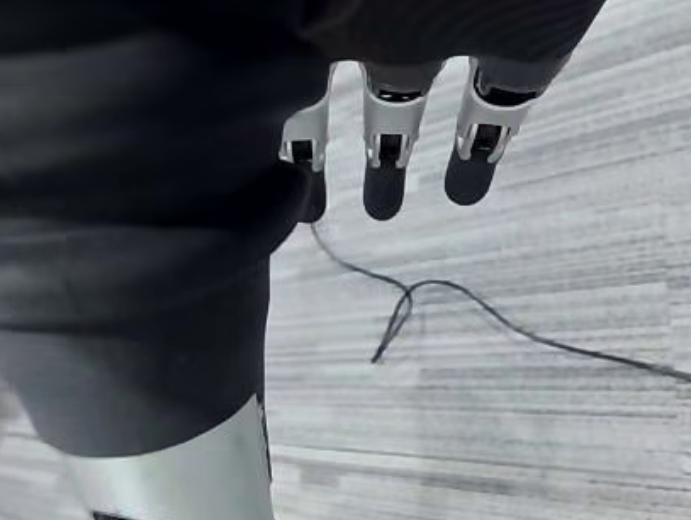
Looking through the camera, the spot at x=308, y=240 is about 0.969 metres away.
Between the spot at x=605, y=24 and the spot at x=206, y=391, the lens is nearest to the spot at x=206, y=391.
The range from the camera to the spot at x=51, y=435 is 0.060 metres.
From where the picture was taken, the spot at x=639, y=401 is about 0.570 metres away.
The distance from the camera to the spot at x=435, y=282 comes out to 0.774 metres.
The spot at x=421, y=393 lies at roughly 0.710 metres from the camera.
